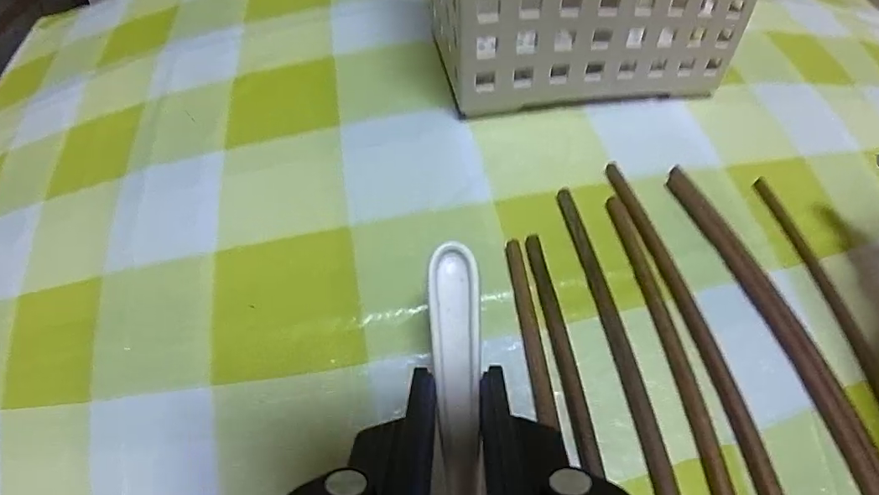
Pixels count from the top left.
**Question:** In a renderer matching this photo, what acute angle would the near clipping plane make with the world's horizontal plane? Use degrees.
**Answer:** 33

